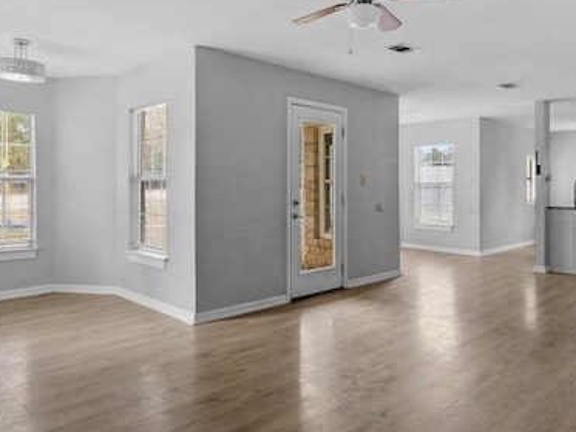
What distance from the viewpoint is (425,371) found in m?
3.41

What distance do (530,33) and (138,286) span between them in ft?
14.9

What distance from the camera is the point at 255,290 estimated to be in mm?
5121

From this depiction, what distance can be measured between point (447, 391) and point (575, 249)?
16.5 feet

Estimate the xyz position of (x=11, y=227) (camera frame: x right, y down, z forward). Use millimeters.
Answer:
(-3115, 123, 5831)

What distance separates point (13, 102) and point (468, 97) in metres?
5.80

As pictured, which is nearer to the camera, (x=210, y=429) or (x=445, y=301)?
(x=210, y=429)

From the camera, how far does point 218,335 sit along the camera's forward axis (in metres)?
4.30

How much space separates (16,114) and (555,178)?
10.5 meters

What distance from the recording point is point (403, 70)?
5376 mm

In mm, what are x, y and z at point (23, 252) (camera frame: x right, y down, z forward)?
(-2988, 404, 5859)

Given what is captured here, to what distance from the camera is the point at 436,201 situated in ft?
31.2

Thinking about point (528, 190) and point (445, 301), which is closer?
point (445, 301)

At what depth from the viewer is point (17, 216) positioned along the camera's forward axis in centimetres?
586

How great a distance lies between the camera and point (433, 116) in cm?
879

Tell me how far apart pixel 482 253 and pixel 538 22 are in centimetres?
575

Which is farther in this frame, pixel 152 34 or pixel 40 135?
pixel 40 135

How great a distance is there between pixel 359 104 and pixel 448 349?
343cm

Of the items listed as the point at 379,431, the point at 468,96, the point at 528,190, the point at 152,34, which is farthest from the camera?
the point at 528,190

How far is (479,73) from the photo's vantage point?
549 cm

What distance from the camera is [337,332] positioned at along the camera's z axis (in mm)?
4340

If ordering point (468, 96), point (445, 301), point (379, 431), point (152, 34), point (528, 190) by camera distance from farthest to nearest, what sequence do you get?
point (528, 190), point (468, 96), point (445, 301), point (152, 34), point (379, 431)

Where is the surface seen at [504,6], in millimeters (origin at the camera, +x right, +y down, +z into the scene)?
(1540, -1488, 3441)
